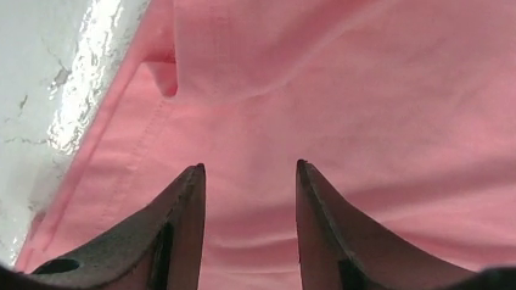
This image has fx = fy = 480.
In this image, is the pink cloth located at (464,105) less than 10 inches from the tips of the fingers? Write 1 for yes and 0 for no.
1

